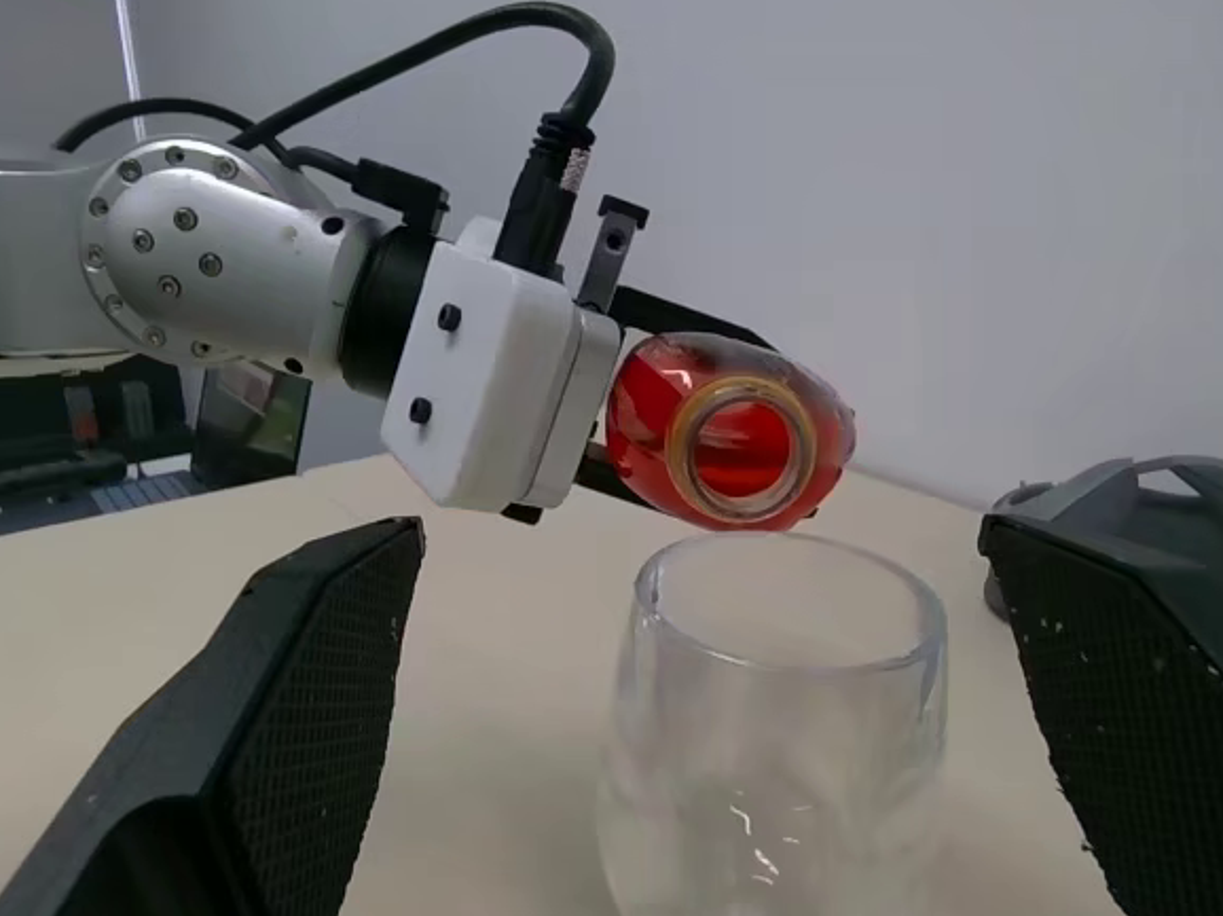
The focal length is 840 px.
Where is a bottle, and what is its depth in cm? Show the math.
Location: (720, 432)
Opposite edges: (612, 390), (838, 480)
Span in the image = √((838 - 612)² + (480 - 390)²) = 243 px
True span ≈ 5.7 cm
Distance = focal length × true span / span in the image = 840 × 5.7 / 243 = 19.7 cm
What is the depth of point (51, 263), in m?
0.21
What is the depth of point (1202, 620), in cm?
6.8
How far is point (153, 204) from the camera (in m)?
0.21
